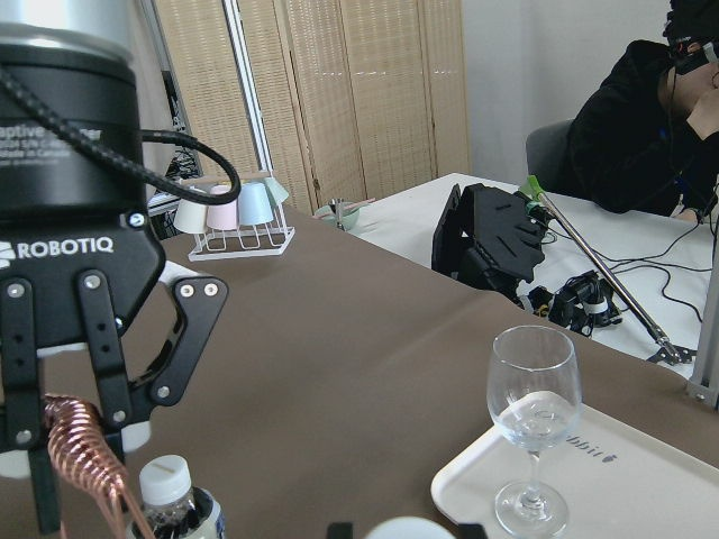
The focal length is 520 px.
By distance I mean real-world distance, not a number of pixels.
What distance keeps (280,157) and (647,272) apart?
129.7 cm

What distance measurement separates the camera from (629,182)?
134.5cm

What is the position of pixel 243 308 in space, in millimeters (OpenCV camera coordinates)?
(-219, 75, 966)

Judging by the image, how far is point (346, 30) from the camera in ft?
6.898

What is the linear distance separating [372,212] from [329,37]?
2.813 ft

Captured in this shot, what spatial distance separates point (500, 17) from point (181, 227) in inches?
94.78

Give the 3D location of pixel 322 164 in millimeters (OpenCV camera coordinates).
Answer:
(-149, -406, 2037)

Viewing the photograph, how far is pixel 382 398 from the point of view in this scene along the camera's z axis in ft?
2.271

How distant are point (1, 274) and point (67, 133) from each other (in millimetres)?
60

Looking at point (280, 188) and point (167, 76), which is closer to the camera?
point (280, 188)

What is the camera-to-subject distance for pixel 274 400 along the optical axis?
28.32 inches

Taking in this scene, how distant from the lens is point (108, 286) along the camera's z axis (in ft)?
0.676

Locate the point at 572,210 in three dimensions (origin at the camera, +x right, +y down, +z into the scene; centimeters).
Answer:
(57.7, -15.7, 141.8)

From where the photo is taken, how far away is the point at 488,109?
3.135 meters

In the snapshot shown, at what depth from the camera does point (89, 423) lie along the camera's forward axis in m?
0.214

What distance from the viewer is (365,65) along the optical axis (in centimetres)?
219.5

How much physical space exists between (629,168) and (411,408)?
1014 millimetres

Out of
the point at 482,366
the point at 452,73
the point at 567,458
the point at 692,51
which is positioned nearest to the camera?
the point at 567,458

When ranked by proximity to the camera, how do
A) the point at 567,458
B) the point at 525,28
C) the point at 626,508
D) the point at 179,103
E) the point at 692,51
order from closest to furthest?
the point at 626,508 < the point at 567,458 < the point at 692,51 < the point at 179,103 < the point at 525,28

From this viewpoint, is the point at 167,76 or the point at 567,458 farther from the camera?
the point at 167,76

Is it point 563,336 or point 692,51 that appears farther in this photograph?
point 692,51

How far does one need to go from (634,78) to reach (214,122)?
4.347 ft

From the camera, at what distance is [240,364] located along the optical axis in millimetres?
808
